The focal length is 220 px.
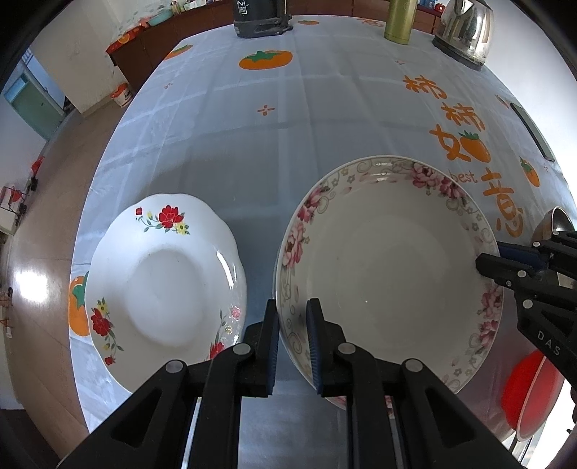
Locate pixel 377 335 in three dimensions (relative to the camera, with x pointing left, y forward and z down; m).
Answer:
(-0.062, 0.143, 0.063)

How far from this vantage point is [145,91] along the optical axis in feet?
0.956

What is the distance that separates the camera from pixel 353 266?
0.152m

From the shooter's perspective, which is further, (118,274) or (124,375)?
(118,274)

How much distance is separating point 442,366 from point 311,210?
0.157 metres

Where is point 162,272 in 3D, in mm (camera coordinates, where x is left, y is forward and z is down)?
(117, 177, 22)

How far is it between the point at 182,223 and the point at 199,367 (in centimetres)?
13.2

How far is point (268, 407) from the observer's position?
142mm

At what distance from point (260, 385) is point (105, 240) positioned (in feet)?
0.674

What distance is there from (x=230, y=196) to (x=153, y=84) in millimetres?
389

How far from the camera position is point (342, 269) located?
15.0 centimetres

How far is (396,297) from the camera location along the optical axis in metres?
0.148

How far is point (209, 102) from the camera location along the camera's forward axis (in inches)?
9.52

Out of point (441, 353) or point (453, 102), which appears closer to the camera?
point (441, 353)

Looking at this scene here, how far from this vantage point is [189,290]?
17.1 cm

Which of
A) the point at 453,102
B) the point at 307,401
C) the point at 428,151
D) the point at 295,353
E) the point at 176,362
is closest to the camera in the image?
the point at 176,362

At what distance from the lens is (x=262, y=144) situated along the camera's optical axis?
20.8 cm
